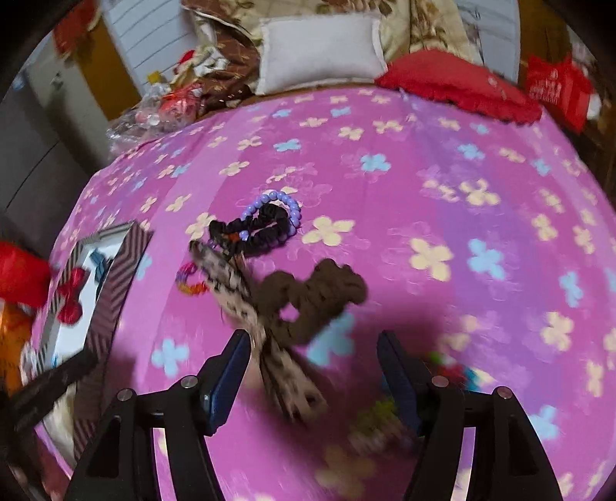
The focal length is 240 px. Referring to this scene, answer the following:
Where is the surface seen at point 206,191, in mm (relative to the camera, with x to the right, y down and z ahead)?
(-138, -109, 282)

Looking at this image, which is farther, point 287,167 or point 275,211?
point 287,167

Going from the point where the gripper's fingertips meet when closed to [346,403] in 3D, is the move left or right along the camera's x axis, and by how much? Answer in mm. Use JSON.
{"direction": "right", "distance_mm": 22}

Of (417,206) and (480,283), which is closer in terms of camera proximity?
(480,283)

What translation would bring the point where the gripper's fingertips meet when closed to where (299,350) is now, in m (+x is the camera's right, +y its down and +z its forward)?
(-0.008, 0.016, 0.028)

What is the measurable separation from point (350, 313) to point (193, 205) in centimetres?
24.0

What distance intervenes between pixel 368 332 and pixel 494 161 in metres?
0.284

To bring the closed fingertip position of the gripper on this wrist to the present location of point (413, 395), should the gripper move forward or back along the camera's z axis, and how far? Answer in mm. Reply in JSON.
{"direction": "back", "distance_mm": 62}

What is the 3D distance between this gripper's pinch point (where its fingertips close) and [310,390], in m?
0.036

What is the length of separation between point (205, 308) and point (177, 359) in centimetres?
5.2

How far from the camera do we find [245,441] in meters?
0.129

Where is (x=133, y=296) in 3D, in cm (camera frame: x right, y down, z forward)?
(-20.3, 2.6, 21.8)

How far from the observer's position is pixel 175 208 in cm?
28.2

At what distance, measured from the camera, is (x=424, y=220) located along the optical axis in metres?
0.191

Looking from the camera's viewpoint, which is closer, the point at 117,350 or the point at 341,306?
the point at 341,306

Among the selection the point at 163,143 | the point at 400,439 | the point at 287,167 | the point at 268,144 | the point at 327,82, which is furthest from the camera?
the point at 327,82

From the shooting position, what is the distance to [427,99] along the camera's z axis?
0.332m

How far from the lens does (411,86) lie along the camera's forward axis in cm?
34.8

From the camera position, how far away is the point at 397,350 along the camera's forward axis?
0.091 m

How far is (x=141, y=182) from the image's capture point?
14.98 inches

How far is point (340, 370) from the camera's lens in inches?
5.70

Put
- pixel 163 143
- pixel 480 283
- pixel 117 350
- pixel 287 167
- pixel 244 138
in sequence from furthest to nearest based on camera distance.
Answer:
pixel 163 143, pixel 244 138, pixel 287 167, pixel 117 350, pixel 480 283

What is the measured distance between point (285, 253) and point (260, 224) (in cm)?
3.9

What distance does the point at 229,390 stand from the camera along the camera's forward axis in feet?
0.259

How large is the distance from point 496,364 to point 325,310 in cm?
13.2

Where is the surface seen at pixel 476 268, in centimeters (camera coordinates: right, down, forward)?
(13.4, -0.4, 15.7)

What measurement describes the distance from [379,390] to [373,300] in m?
0.063
